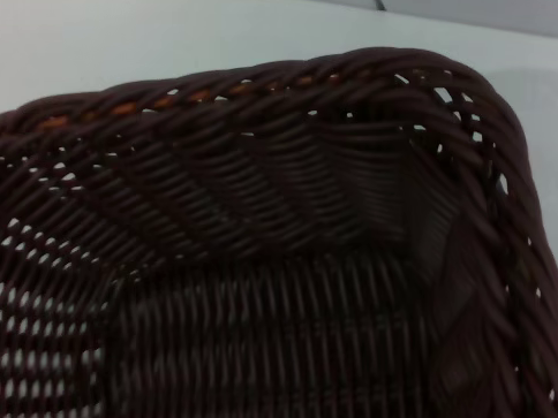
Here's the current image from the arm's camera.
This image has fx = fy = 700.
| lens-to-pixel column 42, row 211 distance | 254 millimeters |
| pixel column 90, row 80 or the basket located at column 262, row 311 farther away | Pixel column 90, row 80 |
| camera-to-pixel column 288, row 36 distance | 313 millimeters |
